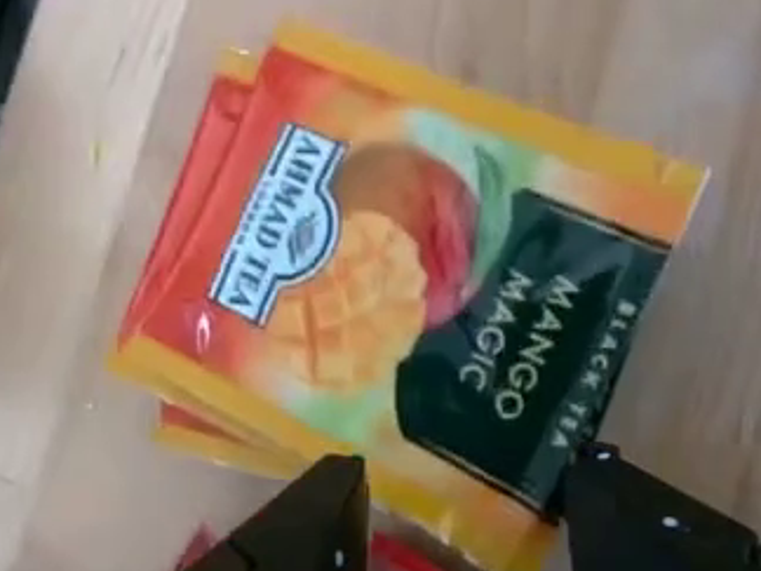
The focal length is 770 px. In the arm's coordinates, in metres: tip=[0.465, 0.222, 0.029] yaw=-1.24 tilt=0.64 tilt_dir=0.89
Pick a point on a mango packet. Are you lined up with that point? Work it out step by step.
Mango packet: pixel (416, 337)
Where the gripper would land, going straight down: (480, 474)
Error right in the picture ≈ -0.009 m
Error up in the picture ≈ 0.021 m
Picture right, in the arm's axes = (cos(yaw), sin(yaw)) = (cos(-1.24), sin(-1.24)) = (0.325, -0.946)
Picture up, in the arm's axes = (-sin(yaw), cos(yaw)) = (0.946, 0.325)
Move = error right · picture right + error up · picture up = -0.009 · (0.325, -0.946) + 0.021 · (0.946, 0.325) = (0.017, 0.015) m
New position = tip + move = (0.465, 0.222) + (0.017, 0.015) = (0.482, 0.237) m
Distance to move = √(0.017² + 0.015²) = 0.023 m
Lined up (within 0.02 m)? 0.023 ≥ 0.02, so no
